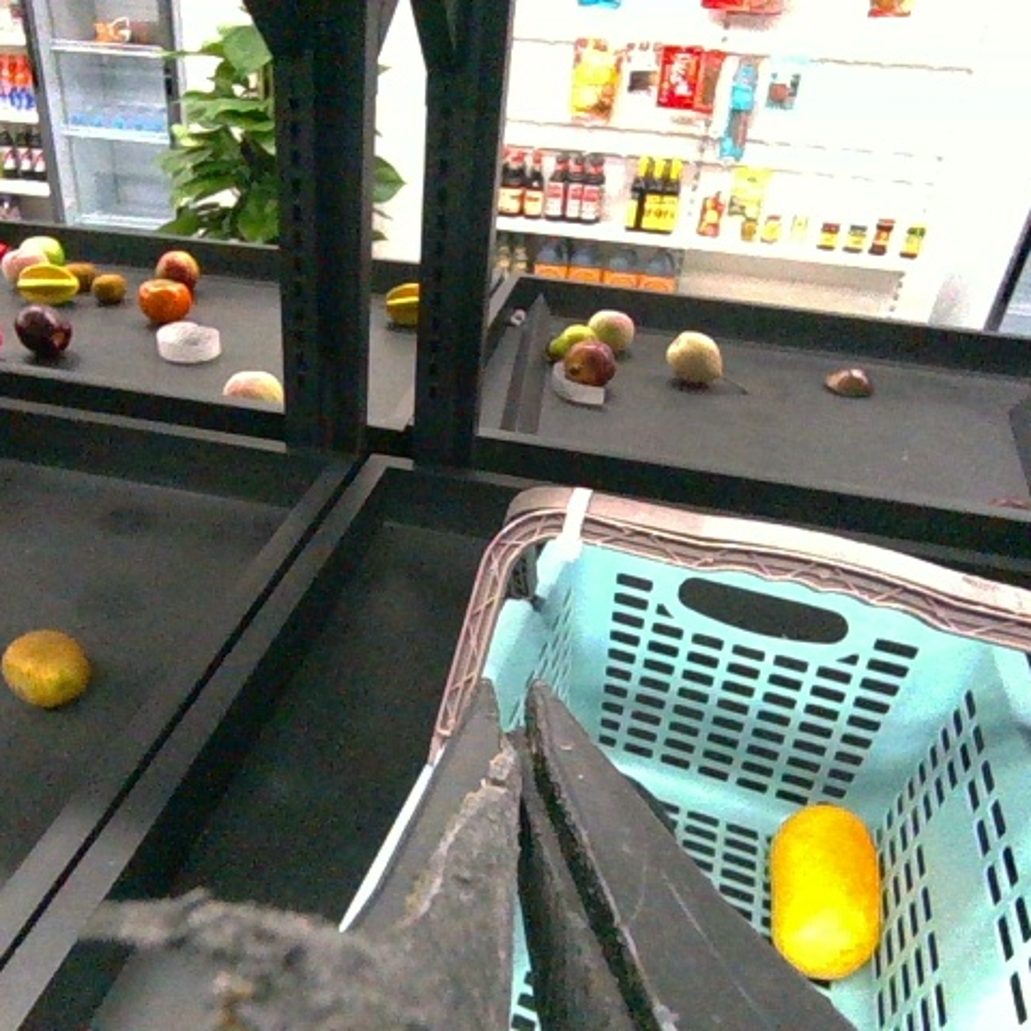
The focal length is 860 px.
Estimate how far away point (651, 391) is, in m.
1.336
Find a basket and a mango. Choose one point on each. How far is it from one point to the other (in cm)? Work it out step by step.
Basket: at (954, 712), depth ~ 51.4 cm
Mango: at (823, 886), depth ~ 50.9 cm
Offset across the image ~ 13.1 cm
Depth offset = 51.4 - 50.9 = 0.5 cm
Total distance = sqrt(offset across the image**2 + depth offset**2) = sqrt(13.1**2 + 0.5**2) = 13.1 cm
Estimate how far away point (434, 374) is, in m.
0.891
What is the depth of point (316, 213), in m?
0.815
